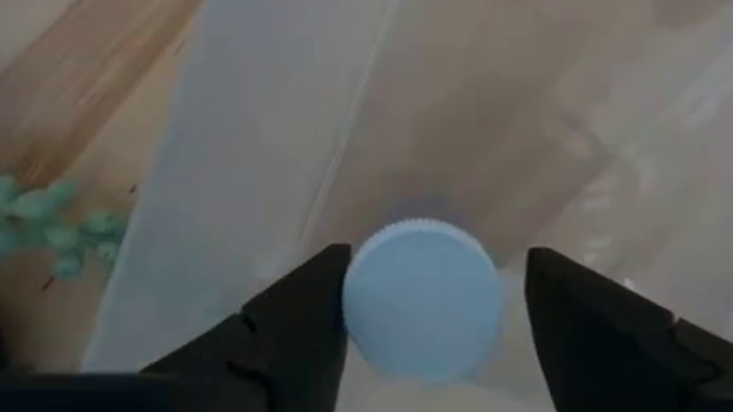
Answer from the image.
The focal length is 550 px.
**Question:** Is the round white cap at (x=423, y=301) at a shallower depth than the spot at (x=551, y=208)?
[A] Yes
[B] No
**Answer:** [A] Yes

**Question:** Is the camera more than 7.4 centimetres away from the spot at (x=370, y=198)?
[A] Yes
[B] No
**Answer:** [A] Yes

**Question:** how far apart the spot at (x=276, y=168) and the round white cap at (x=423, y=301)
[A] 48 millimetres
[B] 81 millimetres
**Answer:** [B] 81 millimetres

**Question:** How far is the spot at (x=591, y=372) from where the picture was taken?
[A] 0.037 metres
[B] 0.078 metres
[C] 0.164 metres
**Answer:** [B] 0.078 metres

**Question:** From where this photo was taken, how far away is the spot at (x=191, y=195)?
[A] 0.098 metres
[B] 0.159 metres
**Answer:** [B] 0.159 metres

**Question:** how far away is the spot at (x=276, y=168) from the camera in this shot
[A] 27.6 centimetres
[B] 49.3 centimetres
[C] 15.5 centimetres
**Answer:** [C] 15.5 centimetres

